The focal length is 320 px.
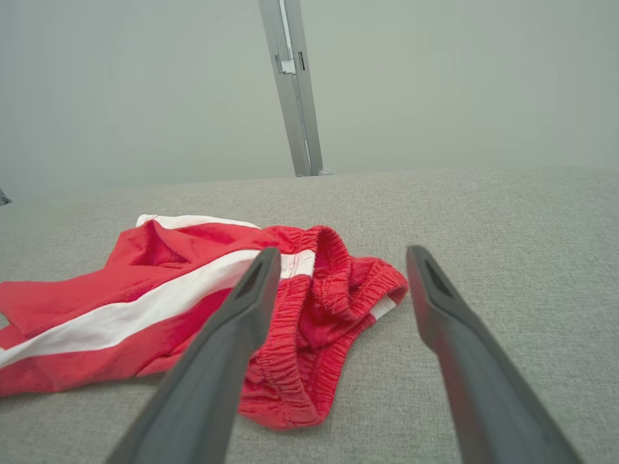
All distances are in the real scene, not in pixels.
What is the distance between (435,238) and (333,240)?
114 mm

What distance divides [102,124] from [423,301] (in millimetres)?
961

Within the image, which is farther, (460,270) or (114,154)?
(114,154)

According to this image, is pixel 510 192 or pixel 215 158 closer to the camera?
pixel 510 192

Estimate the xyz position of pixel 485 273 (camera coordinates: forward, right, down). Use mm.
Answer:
(245, 141, 33)

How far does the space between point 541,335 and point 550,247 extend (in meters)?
0.101

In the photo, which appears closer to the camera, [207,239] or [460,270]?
[460,270]

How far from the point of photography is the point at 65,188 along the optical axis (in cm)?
96.7

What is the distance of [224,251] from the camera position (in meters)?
0.226

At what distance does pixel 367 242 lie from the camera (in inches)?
11.69

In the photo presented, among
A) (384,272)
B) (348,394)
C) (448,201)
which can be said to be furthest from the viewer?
(448,201)

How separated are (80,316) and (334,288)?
171mm

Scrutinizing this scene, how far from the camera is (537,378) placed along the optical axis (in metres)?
0.175

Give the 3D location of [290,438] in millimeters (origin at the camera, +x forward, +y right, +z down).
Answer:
(175, -10, 114)

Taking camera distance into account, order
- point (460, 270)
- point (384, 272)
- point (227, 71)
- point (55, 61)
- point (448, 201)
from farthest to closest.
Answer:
1. point (55, 61)
2. point (227, 71)
3. point (448, 201)
4. point (460, 270)
5. point (384, 272)

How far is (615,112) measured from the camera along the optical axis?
58.1 cm

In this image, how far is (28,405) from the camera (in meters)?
0.220

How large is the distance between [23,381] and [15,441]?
35 millimetres

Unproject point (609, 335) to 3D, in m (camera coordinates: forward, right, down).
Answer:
(0.187, 0.193, 0.067)

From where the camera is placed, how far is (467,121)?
653 mm

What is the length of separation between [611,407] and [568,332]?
4.9cm

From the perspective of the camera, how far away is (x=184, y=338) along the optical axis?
20.5 cm

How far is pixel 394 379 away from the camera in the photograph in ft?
0.624
